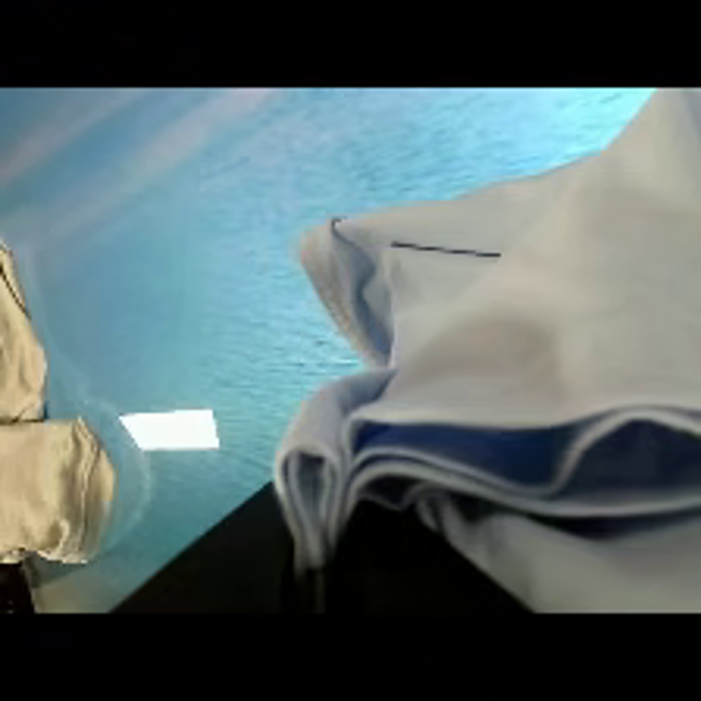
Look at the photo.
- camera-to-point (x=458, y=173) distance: 35.3 centimetres
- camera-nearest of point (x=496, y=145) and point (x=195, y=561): Point (x=195, y=561)
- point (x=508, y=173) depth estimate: 33.6 centimetres
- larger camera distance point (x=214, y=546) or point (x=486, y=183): Point (x=486, y=183)
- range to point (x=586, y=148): 31.0 centimetres
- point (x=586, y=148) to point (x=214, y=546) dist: 26.8 centimetres
